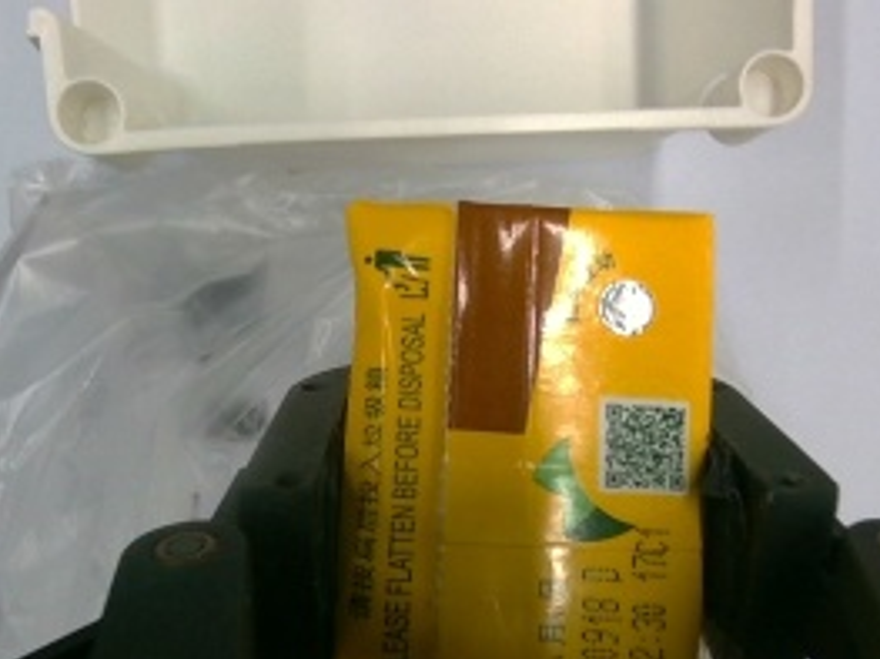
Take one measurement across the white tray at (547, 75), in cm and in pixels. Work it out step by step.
True size ~ 18.8 cm
Edge pixels: (45, 76), (808, 76)
Size in pixels = 808 - 45 = 763 px
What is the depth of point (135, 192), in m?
0.193
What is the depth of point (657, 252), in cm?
8.4
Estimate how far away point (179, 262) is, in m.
0.202
